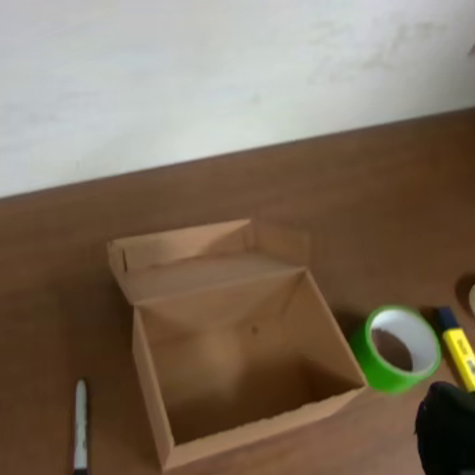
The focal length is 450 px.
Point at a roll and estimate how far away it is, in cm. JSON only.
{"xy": [395, 325], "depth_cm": 55.5}
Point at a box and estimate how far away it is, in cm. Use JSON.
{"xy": [249, 370], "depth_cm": 51.4}
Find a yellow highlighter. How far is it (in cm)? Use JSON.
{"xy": [460, 350], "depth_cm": 55.3}
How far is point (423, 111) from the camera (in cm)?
85.1
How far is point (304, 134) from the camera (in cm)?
76.5
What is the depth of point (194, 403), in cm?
48.3
